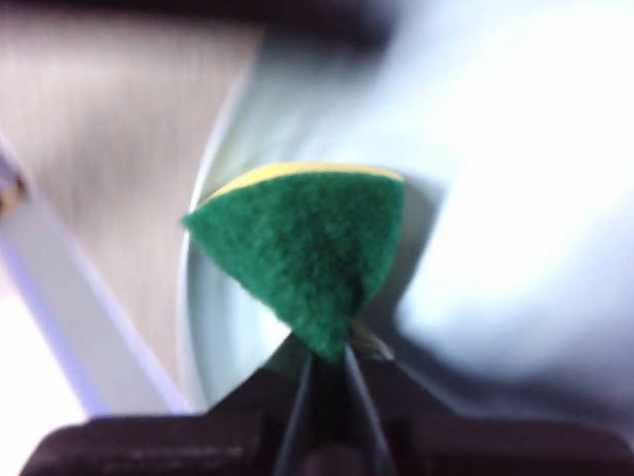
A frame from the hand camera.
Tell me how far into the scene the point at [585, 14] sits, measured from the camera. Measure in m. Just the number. 0.108
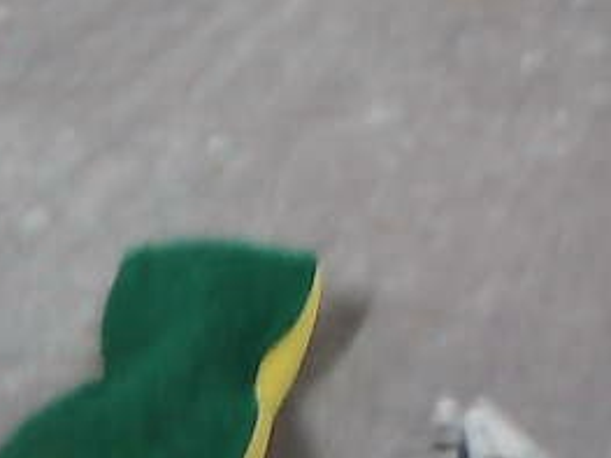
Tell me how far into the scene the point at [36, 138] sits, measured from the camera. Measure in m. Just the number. 0.525
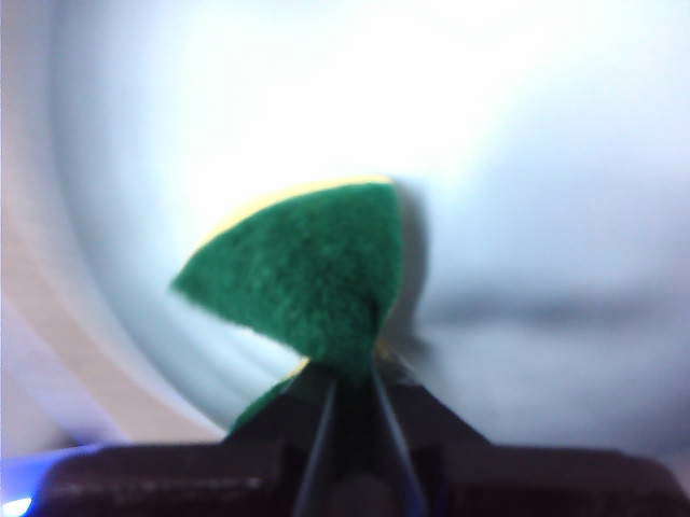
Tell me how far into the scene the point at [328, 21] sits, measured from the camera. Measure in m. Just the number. 0.143
